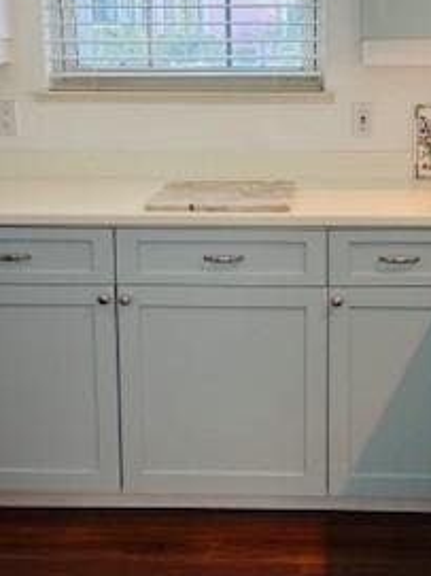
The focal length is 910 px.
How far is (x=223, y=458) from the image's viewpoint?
259 cm

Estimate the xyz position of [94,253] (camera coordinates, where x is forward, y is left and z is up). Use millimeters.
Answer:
(2468, 318, 94)

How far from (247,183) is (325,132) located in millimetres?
304

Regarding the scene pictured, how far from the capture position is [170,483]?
103 inches

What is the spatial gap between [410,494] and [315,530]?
0.92 ft

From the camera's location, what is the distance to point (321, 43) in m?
2.75

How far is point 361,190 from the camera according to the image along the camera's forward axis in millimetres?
2658

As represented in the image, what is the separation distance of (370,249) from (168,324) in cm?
58

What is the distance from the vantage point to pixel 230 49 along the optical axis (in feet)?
9.26

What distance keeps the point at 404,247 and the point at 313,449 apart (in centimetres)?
62

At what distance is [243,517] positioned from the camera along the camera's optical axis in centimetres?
264

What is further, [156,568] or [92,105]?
[92,105]

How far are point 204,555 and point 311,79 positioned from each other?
1422mm

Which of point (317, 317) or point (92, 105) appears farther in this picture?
point (92, 105)

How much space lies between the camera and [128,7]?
2.84m

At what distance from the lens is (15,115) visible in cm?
294

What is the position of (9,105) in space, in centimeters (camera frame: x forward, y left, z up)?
(293, 65, 58)

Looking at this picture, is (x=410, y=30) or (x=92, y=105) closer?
(x=410, y=30)

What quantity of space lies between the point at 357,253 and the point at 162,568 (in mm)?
952

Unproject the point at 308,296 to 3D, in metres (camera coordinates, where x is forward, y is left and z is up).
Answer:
(2.42, -0.25, -0.02)

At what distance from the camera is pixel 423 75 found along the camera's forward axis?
107 inches
